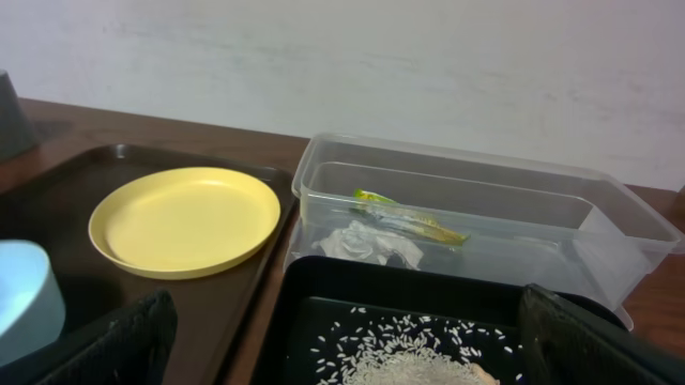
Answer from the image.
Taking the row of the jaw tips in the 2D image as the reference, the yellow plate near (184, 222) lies above it.
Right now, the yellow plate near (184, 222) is 327 millimetres from the gripper tips.
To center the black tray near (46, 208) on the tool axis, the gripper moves 322 millimetres left and 102 millimetres down.
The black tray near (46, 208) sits 427 millimetres from the gripper's fingertips.
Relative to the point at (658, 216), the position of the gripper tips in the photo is lower.
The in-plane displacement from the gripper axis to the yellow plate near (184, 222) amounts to 170 millimetres left and 116 millimetres down.
